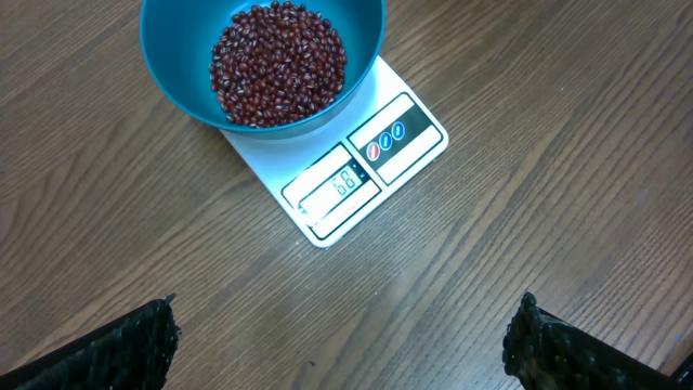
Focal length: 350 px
Question: gripper to the scale seen at (368, 163): go left or go right?
A: right
B: left
Answer: A

Question: Compute the x-y correction (gripper frame, no approach) needed to point the gripper at the bowl seen at (174, 76).
A: 0.125 m to the left, 0.038 m up
B: 0.125 m to the right, 0.038 m up
C: 0.125 m to the right, 0.038 m down
D: 0.125 m to the left, 0.038 m down
Answer: A

Question: Give the along-axis distance from the fingertip plane to the scale seen at (368, 163).
A: 0.338 m
B: 0.213 m
Answer: B

Question: Is the bowl seen at (174, 76) still farther away than 0.1 m along the line the tool tip is pointing?
A: No
B: Yes
Answer: B

